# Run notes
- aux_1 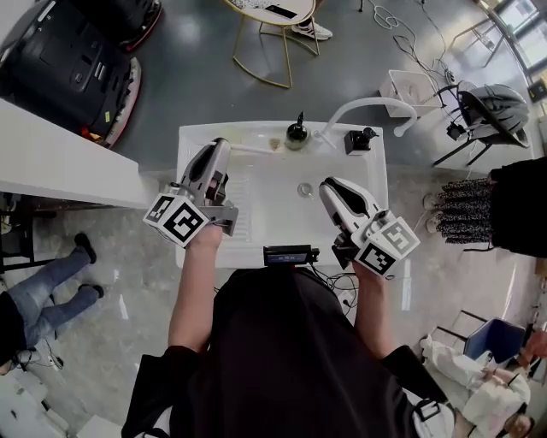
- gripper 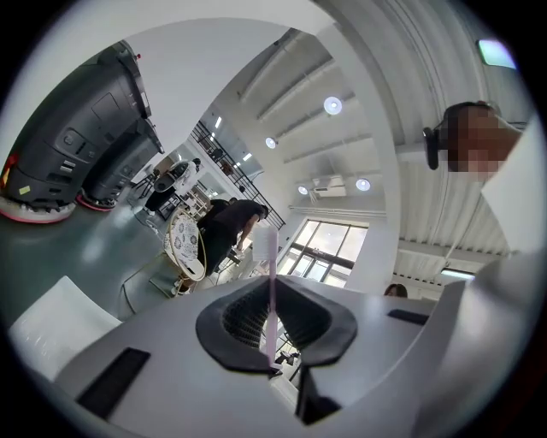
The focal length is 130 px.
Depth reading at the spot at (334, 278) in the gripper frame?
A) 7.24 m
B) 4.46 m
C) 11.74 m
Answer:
B) 4.46 m
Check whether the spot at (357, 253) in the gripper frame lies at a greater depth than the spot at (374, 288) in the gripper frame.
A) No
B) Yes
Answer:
B) Yes
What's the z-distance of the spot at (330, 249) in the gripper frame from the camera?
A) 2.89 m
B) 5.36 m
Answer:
B) 5.36 m
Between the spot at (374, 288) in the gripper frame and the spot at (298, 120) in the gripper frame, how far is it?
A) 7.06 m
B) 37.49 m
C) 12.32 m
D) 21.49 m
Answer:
A) 7.06 m
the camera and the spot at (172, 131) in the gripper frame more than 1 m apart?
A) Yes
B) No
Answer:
A) Yes
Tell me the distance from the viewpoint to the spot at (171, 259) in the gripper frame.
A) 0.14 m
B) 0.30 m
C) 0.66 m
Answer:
C) 0.66 m
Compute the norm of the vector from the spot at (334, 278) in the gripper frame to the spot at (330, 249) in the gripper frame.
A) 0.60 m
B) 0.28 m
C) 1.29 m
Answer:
C) 1.29 m
